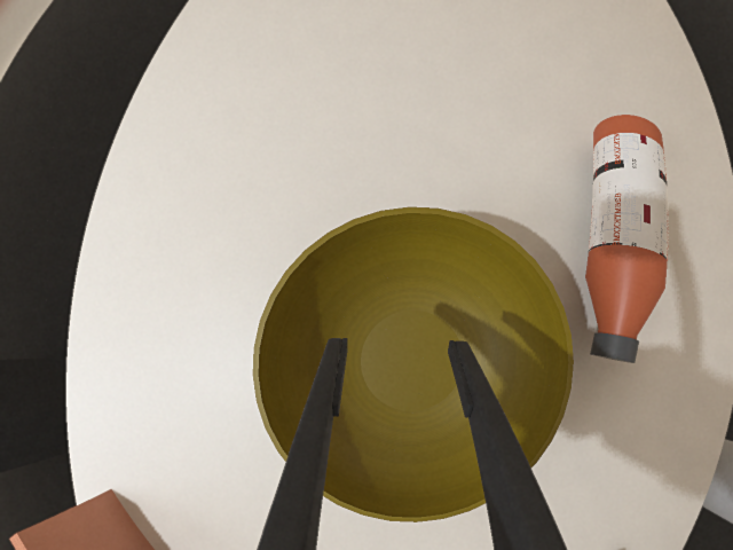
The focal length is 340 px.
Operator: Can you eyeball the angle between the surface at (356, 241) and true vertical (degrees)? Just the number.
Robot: 20
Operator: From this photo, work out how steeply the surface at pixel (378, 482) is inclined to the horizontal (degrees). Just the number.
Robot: 64
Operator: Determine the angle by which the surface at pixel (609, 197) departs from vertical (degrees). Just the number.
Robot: 23
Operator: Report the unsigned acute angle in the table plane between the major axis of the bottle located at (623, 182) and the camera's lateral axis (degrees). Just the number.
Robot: 75
